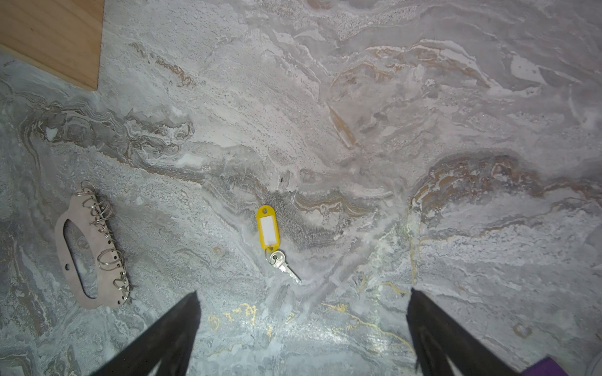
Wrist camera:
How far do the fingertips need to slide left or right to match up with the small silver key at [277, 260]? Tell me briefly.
Should be 0.026 meters to the left.
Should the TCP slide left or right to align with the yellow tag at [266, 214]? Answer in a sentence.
That's left.
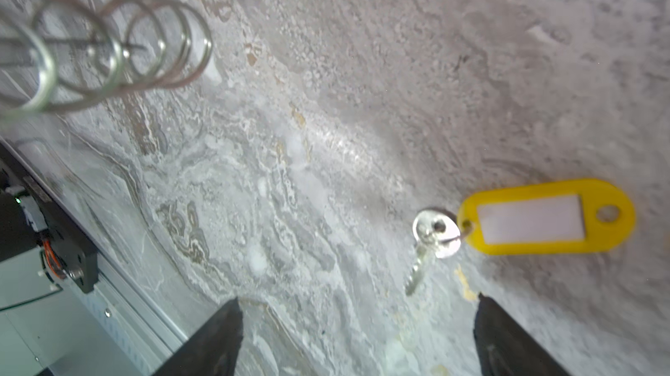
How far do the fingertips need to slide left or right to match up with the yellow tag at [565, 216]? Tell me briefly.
Should be 0.066 meters to the right.
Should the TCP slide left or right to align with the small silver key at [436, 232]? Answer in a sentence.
That's right.
